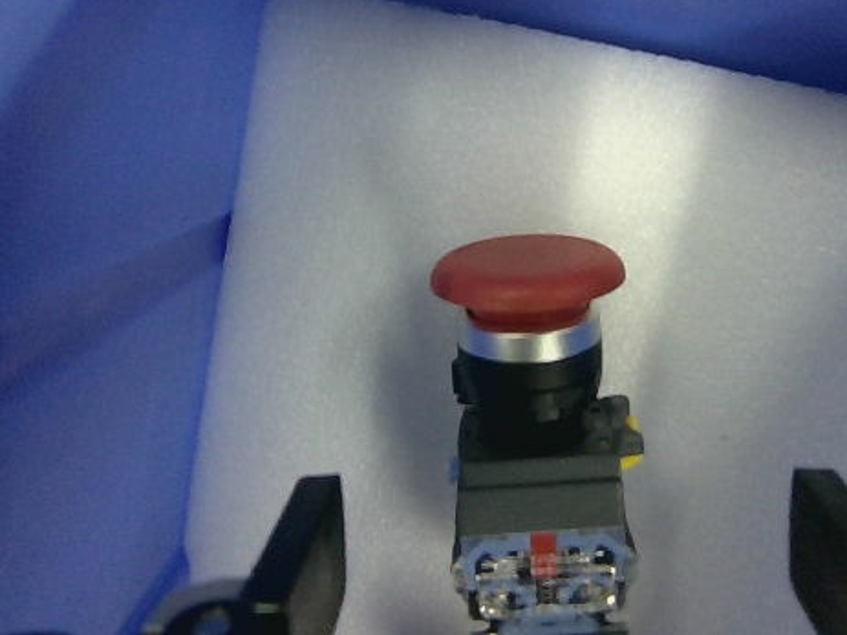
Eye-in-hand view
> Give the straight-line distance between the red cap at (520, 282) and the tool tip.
~42 mm
